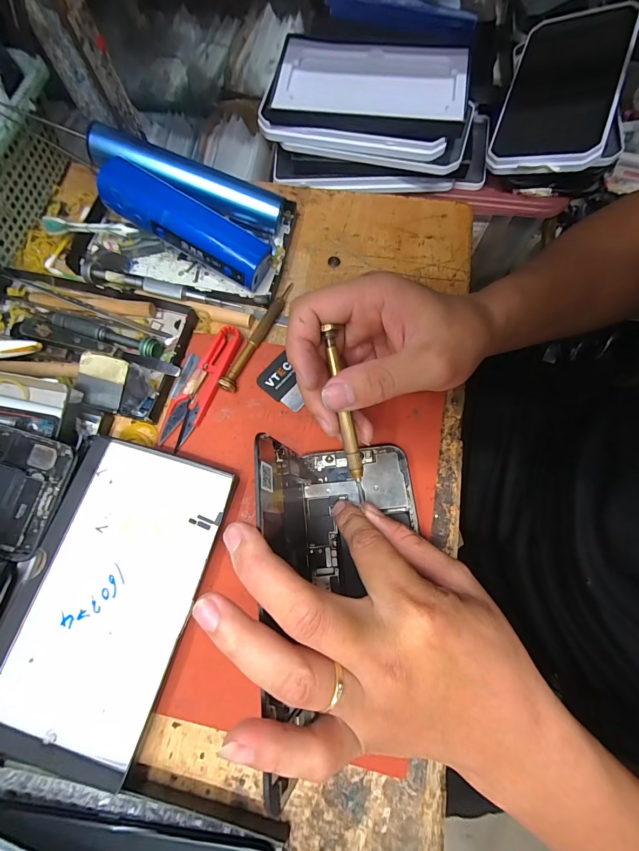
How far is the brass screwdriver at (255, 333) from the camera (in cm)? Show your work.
Opposite edges: (290, 282), (225, 391)
Physical span parallel to the image plane ≈ 10.0 cm
Span in the image = sqrt((290 - 225)^2 + (391 - 282)^2) = 127 px
Focal length ≈ 360 px
Distance from the camera = focal length * physical span / span in the image = 360 * 10.0 / 127 = 28.3 cm
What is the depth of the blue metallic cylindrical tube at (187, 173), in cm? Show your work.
Opposite edges: (86, 138), (283, 220)
Physical span parallel to the image plane ≈ 17.3 cm
Span in the image = sqrt((283 - 86)^2 + (220 - 138)^2) = 213 px
Distance from the camera = focal length * physical span / span in the image = 360 * 17.3 / 213 = 29.2 cm
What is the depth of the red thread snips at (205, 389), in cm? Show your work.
Opposite edges: (238, 330), (161, 446)
Physical span parallel to the image plane ≈ 10.5 cm
Span in the image = sqrt((238 - 161)^2 + (446 - 330)^2) = 139 px
Distance from the camera = focal length * physical span / span in the image = 360 * 10.5 / 139 = 27.2 cm
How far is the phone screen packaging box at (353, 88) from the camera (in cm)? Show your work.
Opposite edges: (273, 80), (469, 96)
Physical span parallel to the image plane ≈ 17.7 cm
Span in the image = sqrt((469 - 273)^2 + (96 - 80)^2) = 197 px
Distance from the camera = focal length * physical span / span in the image = 360 * 17.7 / 197 = 32.3 cm
